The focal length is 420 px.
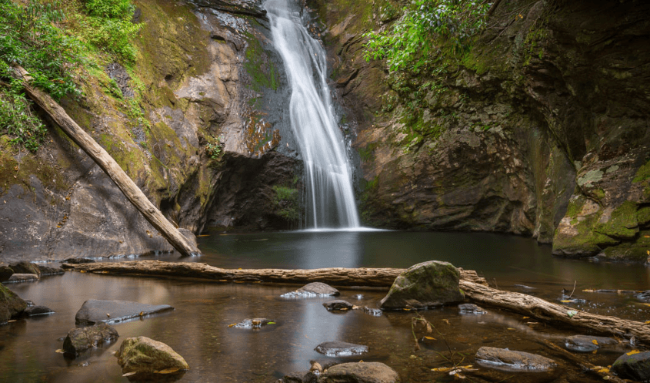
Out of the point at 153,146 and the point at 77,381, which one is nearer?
the point at 77,381

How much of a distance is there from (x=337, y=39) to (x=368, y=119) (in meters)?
4.58

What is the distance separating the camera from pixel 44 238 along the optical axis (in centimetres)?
729

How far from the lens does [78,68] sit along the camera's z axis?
9.04 m

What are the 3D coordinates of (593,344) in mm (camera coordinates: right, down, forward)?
(1892, 1078, 2925)

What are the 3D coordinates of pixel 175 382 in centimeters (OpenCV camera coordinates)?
(-88, 112, 246)

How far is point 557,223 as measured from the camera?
935 centimetres

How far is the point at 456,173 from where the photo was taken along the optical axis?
1259cm

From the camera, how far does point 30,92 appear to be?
309 inches

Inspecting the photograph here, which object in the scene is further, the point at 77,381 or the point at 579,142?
the point at 579,142

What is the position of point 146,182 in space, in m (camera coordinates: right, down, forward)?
(-3.84, -0.20, 8.97)

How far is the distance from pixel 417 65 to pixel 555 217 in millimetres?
4676

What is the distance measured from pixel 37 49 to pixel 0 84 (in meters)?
1.12

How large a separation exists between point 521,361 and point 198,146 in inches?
411

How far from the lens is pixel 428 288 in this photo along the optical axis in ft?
13.7

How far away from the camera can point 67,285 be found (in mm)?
5510

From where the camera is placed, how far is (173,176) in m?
10.1

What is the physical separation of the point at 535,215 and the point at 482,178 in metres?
1.84

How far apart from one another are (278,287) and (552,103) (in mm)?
7366

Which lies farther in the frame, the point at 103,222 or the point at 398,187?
the point at 398,187

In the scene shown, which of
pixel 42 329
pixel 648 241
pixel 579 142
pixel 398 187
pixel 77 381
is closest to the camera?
pixel 77 381

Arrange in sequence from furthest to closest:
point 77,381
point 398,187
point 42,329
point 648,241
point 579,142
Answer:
point 398,187
point 579,142
point 648,241
point 42,329
point 77,381

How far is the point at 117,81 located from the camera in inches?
398
